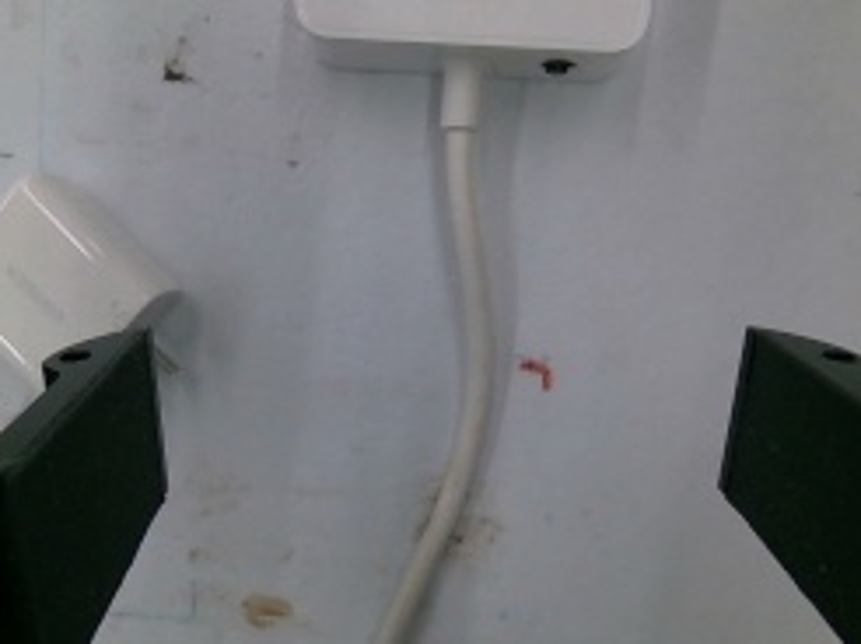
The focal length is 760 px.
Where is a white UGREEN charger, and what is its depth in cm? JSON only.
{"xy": [540, 5], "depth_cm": 18.1}
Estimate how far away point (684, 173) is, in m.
0.211
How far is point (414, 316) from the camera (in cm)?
22.3
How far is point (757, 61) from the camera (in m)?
0.205
